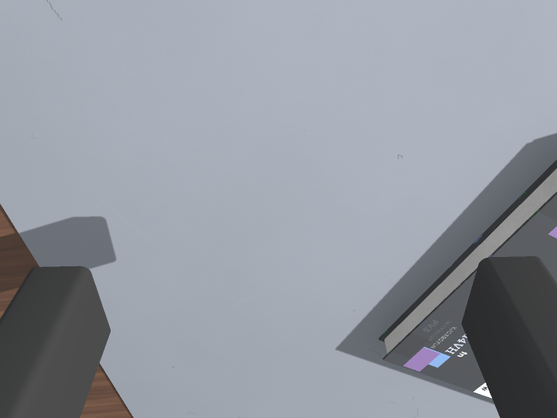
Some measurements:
The camera is separated from the point at [151, 224] by 18.5cm.
Of the point at [4, 7] and the point at [542, 243], the one sitting further away is the point at [542, 243].
The point at [103, 283] sits 20.4cm from the camera.
The distance between the camera and the point at [502, 118] comes out to 15.8cm.
